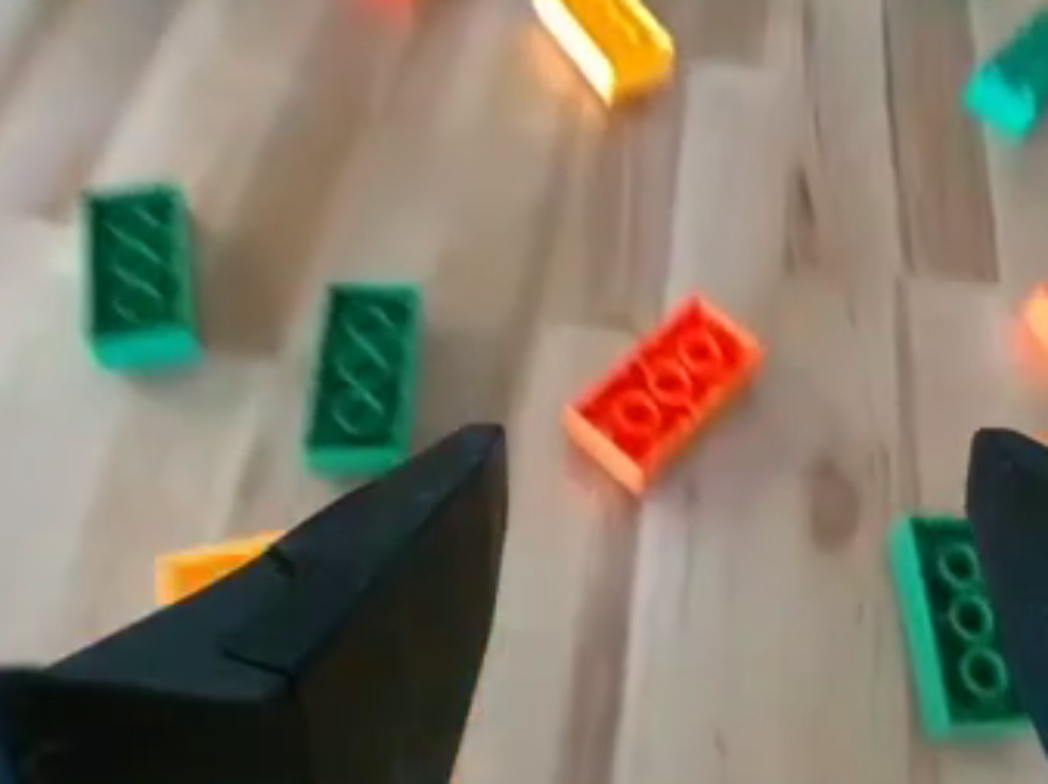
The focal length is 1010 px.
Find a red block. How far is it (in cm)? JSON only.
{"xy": [665, 385], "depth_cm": 34.6}
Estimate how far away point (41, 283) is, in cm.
36.1
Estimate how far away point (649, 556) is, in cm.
33.2
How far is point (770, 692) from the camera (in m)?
0.312
